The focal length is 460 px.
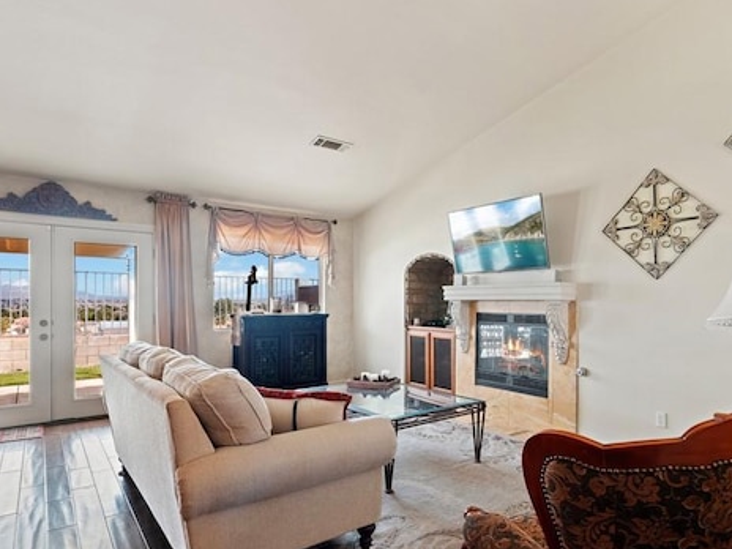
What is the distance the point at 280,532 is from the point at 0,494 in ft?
7.72

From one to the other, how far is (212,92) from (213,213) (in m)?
2.21

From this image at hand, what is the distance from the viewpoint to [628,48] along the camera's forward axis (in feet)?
12.2

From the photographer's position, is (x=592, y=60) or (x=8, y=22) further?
(x=592, y=60)

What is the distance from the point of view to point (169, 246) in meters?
5.66

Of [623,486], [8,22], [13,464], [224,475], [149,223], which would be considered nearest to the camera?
[623,486]

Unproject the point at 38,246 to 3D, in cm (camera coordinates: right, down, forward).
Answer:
(-330, -26, 519)

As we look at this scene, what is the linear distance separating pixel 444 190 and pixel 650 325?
2783 millimetres

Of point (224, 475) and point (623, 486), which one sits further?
point (224, 475)

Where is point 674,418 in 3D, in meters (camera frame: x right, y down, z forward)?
(2.37, 1.11, 3.28)

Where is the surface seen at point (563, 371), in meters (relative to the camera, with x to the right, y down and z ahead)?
(1.83, 0.90, 4.05)

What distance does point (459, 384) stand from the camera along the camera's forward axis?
16.8 feet

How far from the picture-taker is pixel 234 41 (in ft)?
11.5

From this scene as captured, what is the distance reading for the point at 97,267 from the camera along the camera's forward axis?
5.47 m

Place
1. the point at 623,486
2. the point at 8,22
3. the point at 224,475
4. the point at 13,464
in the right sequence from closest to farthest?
1. the point at 623,486
2. the point at 224,475
3. the point at 8,22
4. the point at 13,464

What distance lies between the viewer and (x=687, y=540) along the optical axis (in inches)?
35.1

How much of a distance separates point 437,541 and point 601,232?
2.86 m

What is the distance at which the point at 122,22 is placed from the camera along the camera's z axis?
128 inches

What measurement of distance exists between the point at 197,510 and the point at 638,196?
3693 mm

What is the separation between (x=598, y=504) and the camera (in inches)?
36.5

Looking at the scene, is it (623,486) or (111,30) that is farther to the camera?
(111,30)

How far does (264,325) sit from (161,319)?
1148mm

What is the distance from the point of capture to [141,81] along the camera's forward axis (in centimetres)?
384
